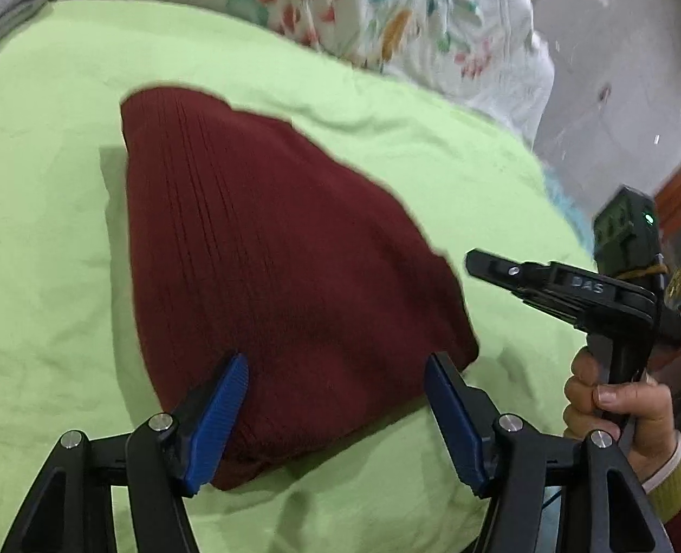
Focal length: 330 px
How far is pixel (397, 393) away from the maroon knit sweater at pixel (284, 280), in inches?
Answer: 4.2 inches.
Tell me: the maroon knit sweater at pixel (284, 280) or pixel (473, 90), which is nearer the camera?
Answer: The maroon knit sweater at pixel (284, 280).
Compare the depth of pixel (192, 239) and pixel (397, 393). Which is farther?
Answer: Pixel (397, 393).
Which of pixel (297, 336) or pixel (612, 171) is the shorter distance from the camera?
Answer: Pixel (297, 336).
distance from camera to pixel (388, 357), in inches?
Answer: 8.1 inches.
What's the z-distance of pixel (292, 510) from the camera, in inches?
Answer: 6.4 inches.
